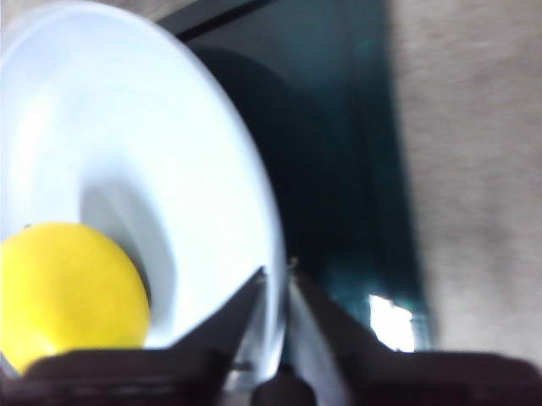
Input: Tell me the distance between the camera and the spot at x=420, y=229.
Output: roughly 13.3 cm
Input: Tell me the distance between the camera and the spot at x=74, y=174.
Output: roughly 18.7 cm
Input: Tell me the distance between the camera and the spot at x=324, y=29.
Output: roughly 13.5 cm
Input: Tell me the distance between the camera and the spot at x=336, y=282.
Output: roughly 14.6 cm
